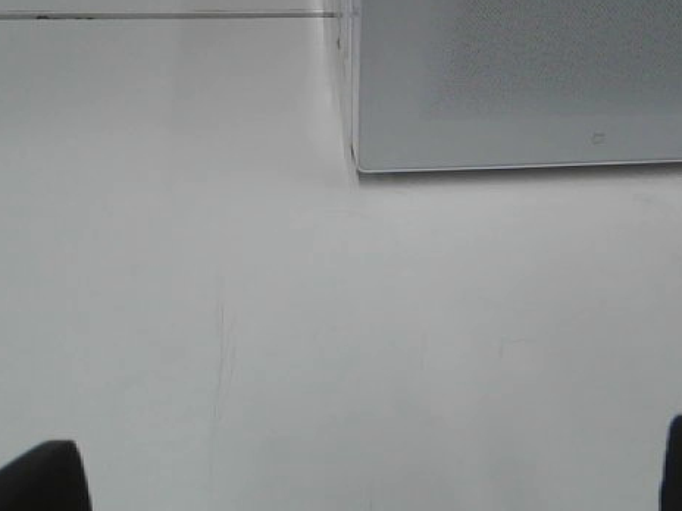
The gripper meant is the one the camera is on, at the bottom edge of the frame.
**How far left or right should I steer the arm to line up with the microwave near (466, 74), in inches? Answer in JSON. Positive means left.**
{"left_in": -2.4}

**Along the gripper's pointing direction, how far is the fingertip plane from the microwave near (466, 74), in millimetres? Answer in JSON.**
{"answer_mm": 389}

